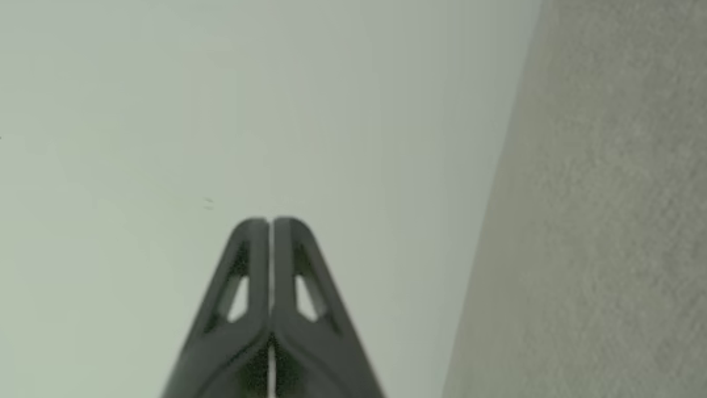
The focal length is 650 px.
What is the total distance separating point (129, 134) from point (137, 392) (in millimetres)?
431

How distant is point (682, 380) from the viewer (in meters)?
0.24

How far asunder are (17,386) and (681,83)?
92.6cm

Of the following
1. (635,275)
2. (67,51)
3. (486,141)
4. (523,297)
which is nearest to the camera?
(635,275)

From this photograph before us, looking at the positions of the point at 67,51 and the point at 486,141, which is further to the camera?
the point at 486,141

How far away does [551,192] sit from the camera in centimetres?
35.3

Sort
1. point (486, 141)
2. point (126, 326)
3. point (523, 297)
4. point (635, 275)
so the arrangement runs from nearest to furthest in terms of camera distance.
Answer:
point (635, 275)
point (523, 297)
point (486, 141)
point (126, 326)

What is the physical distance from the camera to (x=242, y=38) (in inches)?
23.80

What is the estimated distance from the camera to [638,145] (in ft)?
0.89

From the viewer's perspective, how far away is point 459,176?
715 millimetres

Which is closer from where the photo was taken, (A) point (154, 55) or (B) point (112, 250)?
(A) point (154, 55)

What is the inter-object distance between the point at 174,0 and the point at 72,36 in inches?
4.27

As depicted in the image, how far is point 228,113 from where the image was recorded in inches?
25.58

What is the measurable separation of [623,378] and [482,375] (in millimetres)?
192

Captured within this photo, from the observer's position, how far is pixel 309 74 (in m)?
0.63

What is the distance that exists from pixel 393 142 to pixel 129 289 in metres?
0.38

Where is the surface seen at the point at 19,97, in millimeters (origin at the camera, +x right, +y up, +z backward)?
(-344, 106, -620)

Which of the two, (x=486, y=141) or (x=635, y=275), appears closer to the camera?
(x=635, y=275)

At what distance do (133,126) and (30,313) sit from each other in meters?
0.33

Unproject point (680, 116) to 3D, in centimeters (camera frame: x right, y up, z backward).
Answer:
(11.5, 3.0, -24.4)

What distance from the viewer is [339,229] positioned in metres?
0.75

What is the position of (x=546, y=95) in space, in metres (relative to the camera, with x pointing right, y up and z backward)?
(0.103, 0.057, -0.365)

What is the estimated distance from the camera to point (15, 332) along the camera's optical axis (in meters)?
0.81
